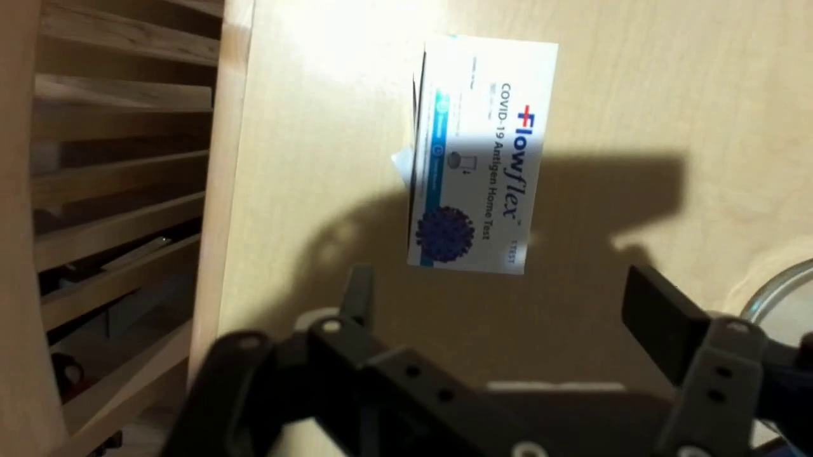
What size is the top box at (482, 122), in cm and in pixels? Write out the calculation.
Real size ~ 16.3 cm
Endpoints: (467, 271), (491, 39)
Apparent size = sqrt((491 - 467)**2 + (271 - 39)**2) = 233 px
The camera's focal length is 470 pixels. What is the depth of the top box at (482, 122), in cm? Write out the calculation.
Distance from the camera = focal length * real size / apparent size = 470 * 16.3 / 233 = 32.9 cm
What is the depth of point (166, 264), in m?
0.461
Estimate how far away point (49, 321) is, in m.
0.337
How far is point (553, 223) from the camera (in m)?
0.337
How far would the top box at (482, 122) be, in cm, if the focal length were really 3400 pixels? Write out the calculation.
Distance from the camera = focal length * real size / apparent size = 3400 * 16.3 / 233 = 237.9 cm
